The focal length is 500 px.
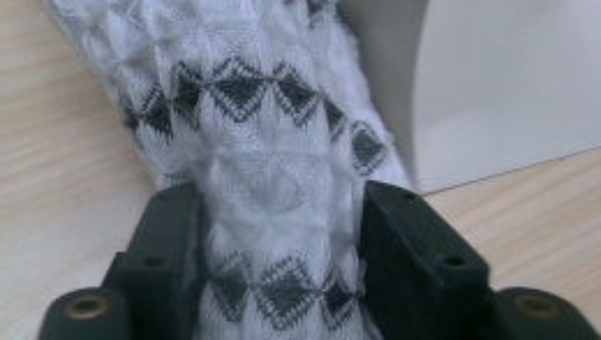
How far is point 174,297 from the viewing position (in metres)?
0.066

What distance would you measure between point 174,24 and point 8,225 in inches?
2.54

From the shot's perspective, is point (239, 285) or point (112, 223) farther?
point (112, 223)

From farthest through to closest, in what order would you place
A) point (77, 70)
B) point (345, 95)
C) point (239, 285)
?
point (77, 70) > point (345, 95) > point (239, 285)

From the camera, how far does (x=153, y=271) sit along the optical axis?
65 mm

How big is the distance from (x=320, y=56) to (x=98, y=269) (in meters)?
0.069

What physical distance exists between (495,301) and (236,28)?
6.0 cm

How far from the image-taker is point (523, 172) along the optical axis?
0.465 ft

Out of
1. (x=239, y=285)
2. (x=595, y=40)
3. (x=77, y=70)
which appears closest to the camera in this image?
(x=239, y=285)

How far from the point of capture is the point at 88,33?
0.096 m

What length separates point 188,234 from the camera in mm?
76

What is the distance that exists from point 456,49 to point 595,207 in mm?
56

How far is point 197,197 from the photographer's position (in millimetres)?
86

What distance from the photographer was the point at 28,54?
5.05 inches

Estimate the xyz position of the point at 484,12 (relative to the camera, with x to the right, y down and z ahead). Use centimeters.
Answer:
(5.4, -4.7, 16.0)

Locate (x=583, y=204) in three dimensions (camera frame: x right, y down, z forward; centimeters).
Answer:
(7.3, 0.9, 14.1)

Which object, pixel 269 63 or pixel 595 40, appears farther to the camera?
pixel 595 40

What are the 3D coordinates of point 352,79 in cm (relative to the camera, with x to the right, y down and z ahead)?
(1.0, -1.8, 10.5)

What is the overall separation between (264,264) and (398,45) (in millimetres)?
59

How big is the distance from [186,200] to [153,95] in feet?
0.071

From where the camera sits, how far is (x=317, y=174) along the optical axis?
87 millimetres

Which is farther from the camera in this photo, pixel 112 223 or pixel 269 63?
pixel 112 223

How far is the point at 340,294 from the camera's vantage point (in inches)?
3.35
